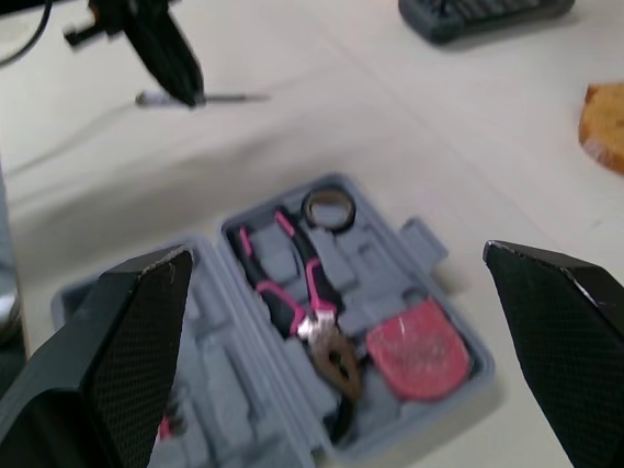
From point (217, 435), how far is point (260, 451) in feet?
0.084

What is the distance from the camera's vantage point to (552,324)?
7.8 cm

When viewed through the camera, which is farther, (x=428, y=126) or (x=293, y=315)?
(x=428, y=126)

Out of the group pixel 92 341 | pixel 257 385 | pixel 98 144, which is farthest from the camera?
pixel 98 144

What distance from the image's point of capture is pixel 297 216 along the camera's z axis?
0.350 meters

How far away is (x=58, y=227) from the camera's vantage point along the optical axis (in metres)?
0.354

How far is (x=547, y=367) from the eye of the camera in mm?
80

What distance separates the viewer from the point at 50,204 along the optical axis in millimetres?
367

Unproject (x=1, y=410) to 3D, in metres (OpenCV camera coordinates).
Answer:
(-0.040, 0.023, 0.055)

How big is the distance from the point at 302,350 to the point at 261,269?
0.224 feet

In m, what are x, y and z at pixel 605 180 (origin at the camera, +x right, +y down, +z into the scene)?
(0.282, -0.052, 0.414)

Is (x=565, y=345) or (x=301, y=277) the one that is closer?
(x=565, y=345)

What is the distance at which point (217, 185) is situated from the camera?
0.370 m

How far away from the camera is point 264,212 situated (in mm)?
347

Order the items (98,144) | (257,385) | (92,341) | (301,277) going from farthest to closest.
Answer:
(98,144) → (301,277) → (257,385) → (92,341)

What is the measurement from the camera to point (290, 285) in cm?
31.2

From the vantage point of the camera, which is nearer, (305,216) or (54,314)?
(54,314)

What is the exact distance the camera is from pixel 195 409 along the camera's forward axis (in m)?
0.251

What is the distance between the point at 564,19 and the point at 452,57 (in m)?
0.191

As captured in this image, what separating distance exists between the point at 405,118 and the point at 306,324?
0.261 meters

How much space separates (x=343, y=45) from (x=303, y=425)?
44.5cm

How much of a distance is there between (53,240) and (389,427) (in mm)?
295

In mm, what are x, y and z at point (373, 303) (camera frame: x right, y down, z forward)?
(43, 48, 306)
